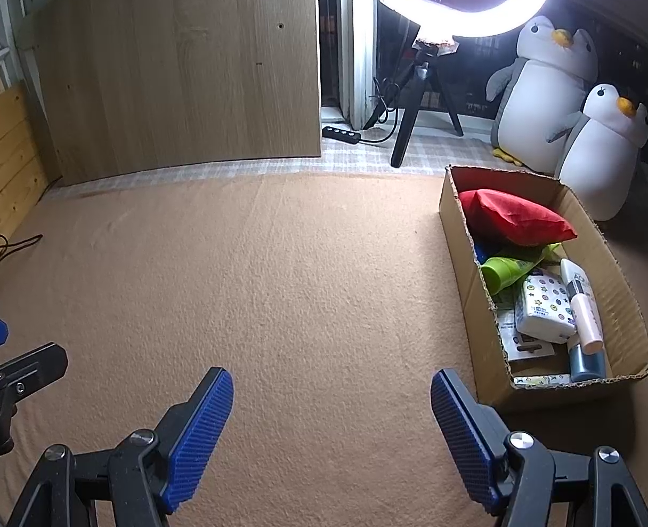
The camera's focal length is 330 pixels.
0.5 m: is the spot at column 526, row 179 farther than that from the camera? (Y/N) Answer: N.
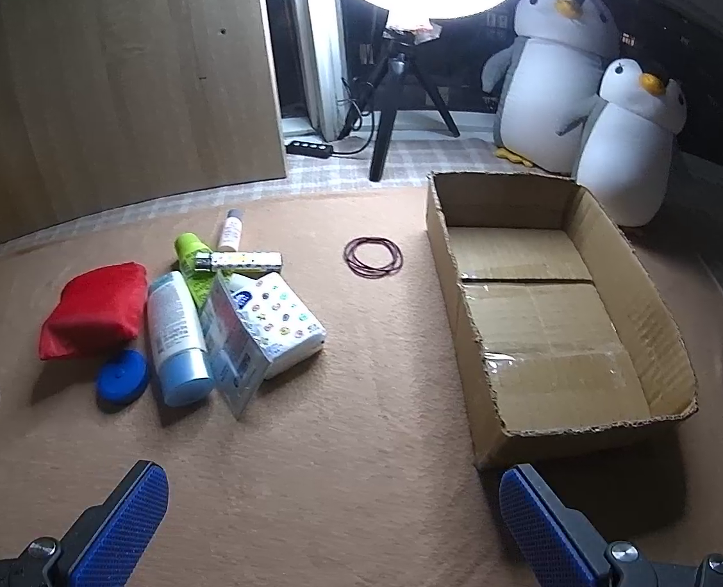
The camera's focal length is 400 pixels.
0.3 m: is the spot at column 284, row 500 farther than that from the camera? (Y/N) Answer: N.
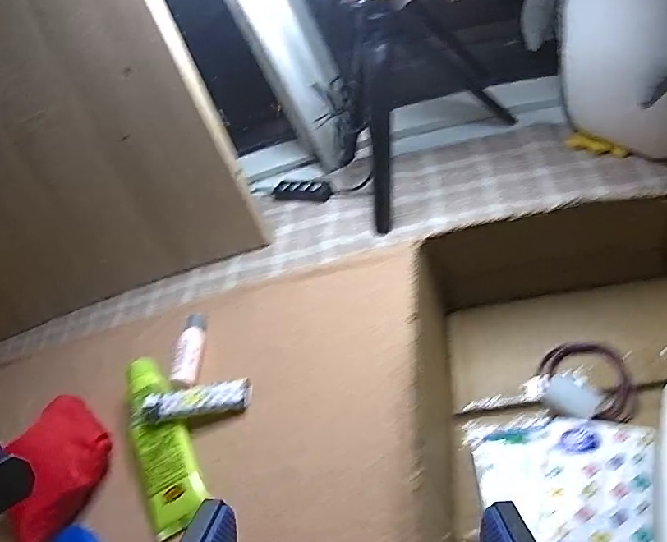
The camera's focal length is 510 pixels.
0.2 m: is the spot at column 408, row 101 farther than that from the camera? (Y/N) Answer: Y.
